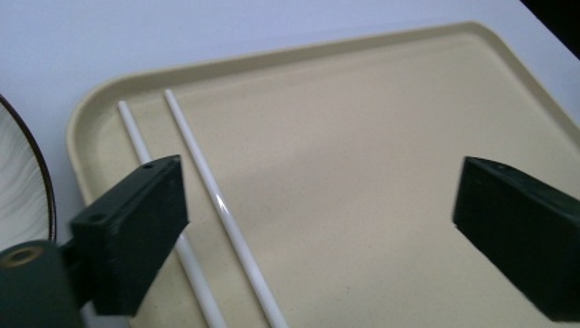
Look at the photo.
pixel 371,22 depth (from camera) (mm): 252
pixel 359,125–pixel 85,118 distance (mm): 145
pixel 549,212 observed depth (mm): 63
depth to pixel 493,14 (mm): 360
